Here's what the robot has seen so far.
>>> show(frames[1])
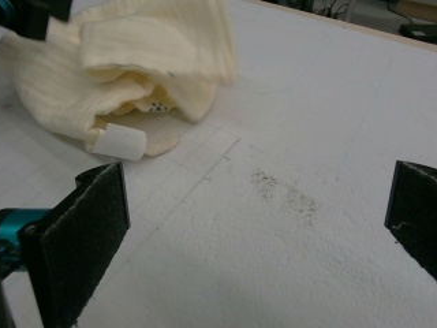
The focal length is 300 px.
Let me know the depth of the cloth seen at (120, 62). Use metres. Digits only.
0.195
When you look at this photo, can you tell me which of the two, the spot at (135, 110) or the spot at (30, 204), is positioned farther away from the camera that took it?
spot at (135, 110)
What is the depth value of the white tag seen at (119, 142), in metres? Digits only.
0.191
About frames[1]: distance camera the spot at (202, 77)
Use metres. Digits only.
0.223
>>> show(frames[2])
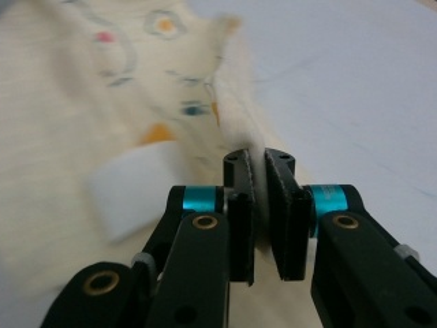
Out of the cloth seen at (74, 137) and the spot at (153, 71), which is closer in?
cloth seen at (74, 137)
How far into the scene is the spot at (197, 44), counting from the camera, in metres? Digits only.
0.213
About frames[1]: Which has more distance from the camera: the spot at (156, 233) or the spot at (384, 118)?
spot at (384, 118)
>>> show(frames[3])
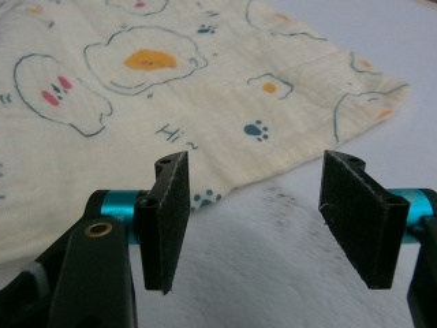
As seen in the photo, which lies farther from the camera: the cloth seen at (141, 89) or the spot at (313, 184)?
cloth seen at (141, 89)
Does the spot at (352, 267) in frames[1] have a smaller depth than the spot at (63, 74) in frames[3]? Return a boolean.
True
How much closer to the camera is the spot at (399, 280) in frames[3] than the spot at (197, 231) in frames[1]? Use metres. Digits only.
0.048
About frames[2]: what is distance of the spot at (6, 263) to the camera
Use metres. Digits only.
0.125
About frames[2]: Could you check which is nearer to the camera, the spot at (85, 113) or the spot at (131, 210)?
spot at (131, 210)
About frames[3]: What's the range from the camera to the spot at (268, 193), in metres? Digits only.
0.150
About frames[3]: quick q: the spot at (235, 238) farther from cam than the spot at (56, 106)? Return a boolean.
False
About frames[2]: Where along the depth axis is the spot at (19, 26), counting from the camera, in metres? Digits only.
0.216
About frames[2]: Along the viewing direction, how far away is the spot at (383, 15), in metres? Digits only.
0.267
